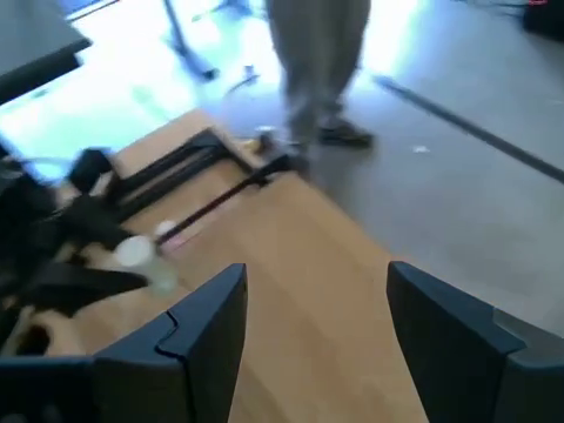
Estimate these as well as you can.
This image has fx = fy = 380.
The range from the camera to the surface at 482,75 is 2.111 meters.
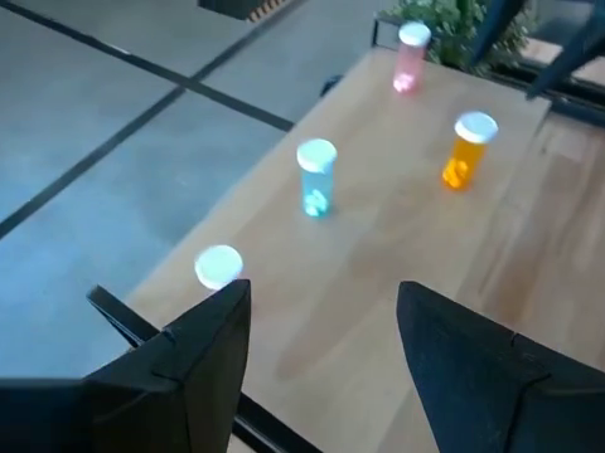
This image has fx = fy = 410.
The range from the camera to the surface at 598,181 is 0.533 meters.
